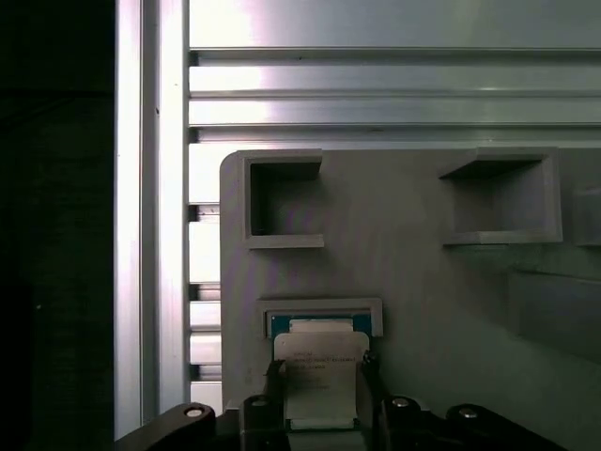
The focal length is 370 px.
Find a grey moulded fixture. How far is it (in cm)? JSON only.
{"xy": [505, 188], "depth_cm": 17.1}
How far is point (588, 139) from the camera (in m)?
0.194
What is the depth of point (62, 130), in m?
1.021
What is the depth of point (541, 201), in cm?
14.7
